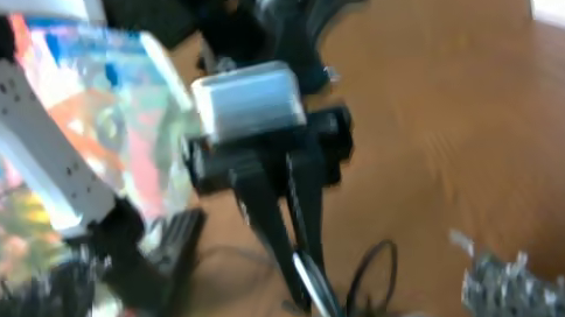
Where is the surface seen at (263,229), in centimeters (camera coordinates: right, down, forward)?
(-1.0, 3.7, 19.8)

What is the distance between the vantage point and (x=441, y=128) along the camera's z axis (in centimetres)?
60.3

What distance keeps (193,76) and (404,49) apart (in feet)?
1.705

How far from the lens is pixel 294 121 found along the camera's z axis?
0.157 meters

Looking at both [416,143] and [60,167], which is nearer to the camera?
[60,167]

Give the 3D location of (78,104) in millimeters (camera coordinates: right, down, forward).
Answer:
(-555, -148, 1007)

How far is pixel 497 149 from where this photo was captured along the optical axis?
50.7 cm

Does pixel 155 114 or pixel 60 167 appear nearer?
pixel 60 167

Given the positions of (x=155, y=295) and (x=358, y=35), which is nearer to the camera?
(x=155, y=295)

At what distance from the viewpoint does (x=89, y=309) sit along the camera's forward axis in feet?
0.312

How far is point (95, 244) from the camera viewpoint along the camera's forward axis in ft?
1.416

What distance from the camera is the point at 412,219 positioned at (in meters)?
0.464

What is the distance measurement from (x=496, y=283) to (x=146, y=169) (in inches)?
43.80

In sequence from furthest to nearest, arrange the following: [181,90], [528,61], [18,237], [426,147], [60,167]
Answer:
[18,237]
[181,90]
[528,61]
[426,147]
[60,167]

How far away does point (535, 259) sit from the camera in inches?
14.00

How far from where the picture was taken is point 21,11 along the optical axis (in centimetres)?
28.4

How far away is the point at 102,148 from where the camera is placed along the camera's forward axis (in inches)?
42.21

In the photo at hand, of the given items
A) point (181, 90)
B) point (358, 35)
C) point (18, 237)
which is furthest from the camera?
point (18, 237)

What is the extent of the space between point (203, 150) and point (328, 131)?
7.3 cm

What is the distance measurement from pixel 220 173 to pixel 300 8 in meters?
0.111

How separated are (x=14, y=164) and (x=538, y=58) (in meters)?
0.793

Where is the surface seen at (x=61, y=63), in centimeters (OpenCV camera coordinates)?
(-57.3, -24.7, 95.3)

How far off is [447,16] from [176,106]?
27.20 inches
